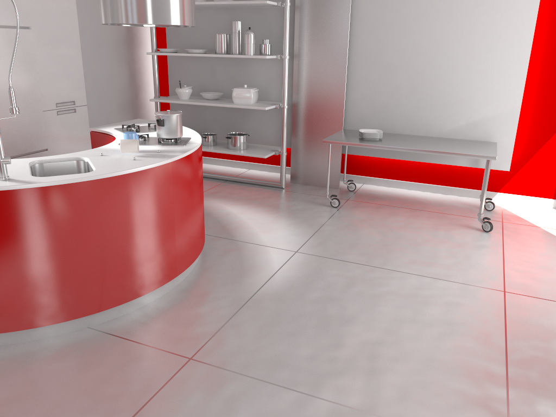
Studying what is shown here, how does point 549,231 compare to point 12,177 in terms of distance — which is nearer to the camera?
point 12,177

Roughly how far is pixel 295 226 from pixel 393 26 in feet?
7.42

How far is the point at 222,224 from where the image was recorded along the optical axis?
433cm

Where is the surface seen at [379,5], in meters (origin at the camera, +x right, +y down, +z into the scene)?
(1.01, -2.03, 4.80)

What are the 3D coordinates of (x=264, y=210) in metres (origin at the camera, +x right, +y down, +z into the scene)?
(-0.14, 0.02, 4.73)

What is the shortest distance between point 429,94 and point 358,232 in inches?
67.5

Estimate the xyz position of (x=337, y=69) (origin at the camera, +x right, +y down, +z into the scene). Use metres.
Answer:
(0.63, -1.46, 5.08)

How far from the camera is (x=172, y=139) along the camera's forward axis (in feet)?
11.0

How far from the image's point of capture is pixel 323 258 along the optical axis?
3687 mm

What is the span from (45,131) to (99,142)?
1.44 m

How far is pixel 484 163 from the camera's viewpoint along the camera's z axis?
190 inches

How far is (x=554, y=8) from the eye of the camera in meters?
4.48

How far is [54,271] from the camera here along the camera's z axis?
251cm

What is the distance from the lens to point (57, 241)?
2.47m

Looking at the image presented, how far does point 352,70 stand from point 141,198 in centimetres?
315

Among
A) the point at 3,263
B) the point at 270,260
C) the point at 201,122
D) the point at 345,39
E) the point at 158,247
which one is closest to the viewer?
the point at 3,263

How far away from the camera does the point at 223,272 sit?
11.2ft

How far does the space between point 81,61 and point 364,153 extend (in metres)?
3.23

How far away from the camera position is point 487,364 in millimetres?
2488

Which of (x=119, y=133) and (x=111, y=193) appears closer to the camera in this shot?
(x=111, y=193)

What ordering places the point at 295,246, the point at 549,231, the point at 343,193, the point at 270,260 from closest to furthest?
the point at 270,260, the point at 295,246, the point at 549,231, the point at 343,193

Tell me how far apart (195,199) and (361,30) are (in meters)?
2.80

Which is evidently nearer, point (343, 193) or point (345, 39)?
point (345, 39)
